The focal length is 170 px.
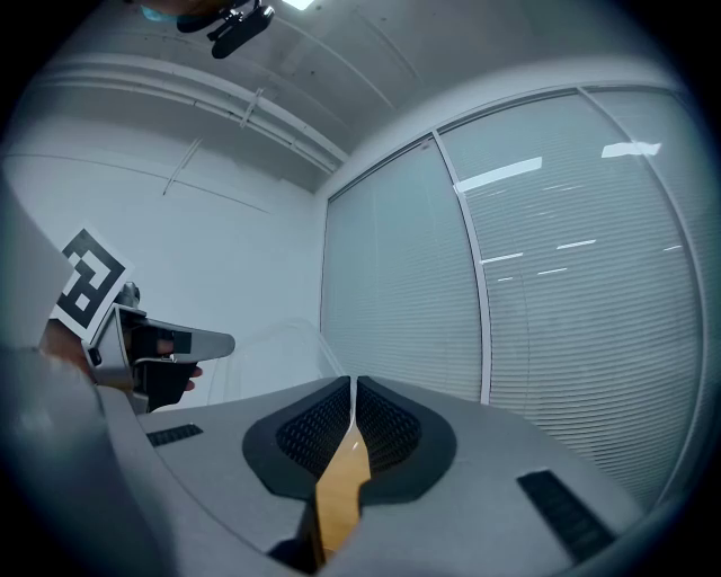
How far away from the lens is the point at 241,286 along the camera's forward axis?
97.4cm

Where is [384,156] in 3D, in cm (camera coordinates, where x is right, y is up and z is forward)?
(17.8, 95.4, 101.2)

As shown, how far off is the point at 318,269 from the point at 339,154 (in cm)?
105.2

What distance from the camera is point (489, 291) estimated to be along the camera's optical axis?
570mm

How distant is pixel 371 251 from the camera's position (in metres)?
1.01

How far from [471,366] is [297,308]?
111.8 centimetres

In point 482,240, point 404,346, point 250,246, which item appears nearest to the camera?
point 482,240

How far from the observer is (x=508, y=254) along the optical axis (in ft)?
1.74

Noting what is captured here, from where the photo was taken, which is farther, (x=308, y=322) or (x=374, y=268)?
(x=308, y=322)

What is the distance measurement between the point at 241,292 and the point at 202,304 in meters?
0.25

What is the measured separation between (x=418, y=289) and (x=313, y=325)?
80.9cm

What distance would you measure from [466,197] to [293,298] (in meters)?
1.23

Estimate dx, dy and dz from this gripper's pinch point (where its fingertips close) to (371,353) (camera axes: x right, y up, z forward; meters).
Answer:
(0.071, -0.284, 0.783)

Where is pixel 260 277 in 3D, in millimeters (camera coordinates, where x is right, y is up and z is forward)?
(-678, 92, 1075)

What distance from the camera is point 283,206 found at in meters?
1.32

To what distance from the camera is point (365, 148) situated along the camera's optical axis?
3.884 feet

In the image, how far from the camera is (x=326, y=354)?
111.7cm

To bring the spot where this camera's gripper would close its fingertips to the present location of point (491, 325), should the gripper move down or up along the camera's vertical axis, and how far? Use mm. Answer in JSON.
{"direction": "down", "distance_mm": 76}

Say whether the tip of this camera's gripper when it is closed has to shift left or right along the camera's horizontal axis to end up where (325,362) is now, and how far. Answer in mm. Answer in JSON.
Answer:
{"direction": "left", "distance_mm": 231}

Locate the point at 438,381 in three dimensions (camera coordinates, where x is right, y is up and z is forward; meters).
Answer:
(0.338, -0.385, 0.638)

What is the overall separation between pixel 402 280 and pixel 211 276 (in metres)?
1.13

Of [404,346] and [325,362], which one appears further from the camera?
[325,362]

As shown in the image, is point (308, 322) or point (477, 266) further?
point (308, 322)

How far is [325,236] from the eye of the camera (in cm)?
134.6

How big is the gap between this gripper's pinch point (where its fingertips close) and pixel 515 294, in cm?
70.6

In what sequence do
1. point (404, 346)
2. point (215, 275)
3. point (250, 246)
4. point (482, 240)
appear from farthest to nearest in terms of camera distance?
point (250, 246), point (215, 275), point (404, 346), point (482, 240)

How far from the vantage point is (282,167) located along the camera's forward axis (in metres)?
1.38
